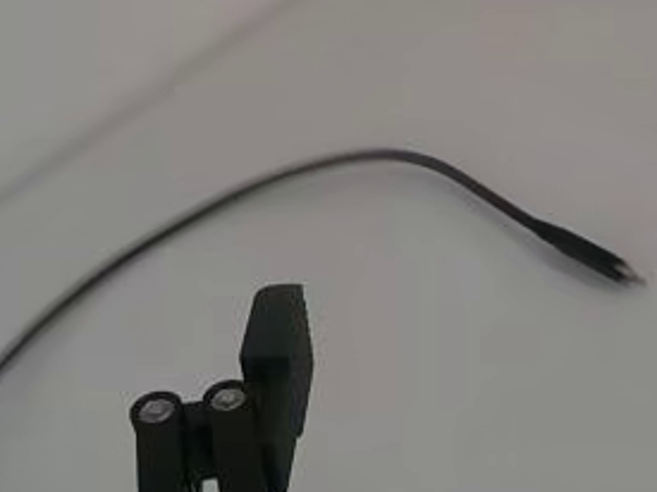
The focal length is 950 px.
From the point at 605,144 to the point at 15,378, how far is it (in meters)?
0.232

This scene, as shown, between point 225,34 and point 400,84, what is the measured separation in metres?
0.128

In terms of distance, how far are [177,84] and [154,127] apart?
0.037 metres

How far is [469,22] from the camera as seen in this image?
45.9 cm

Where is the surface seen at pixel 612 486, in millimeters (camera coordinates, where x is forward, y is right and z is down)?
(249, 77, 65)

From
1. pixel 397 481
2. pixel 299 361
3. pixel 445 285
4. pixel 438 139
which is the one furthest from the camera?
pixel 438 139

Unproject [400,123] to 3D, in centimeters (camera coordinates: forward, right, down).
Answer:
(40.4, 3.1, -5.3)

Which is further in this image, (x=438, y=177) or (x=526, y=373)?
(x=438, y=177)

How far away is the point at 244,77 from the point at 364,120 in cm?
9.1

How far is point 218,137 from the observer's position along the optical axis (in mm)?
441

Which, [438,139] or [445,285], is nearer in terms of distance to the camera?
[445,285]

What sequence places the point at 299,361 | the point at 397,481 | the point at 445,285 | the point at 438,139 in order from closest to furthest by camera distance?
the point at 299,361
the point at 397,481
the point at 445,285
the point at 438,139

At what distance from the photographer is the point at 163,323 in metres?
0.348

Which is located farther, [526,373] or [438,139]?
[438,139]

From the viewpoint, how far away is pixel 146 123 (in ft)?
1.561

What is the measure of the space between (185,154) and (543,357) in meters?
0.213

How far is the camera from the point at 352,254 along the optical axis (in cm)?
34.7

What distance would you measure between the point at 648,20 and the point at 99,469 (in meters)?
0.307

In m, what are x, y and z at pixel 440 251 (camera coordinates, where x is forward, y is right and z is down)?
(0.336, 0.040, 0.002)

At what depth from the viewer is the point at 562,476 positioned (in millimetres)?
255

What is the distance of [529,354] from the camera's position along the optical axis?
290 mm

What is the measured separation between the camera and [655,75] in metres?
0.390

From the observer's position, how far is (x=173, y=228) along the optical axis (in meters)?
0.392
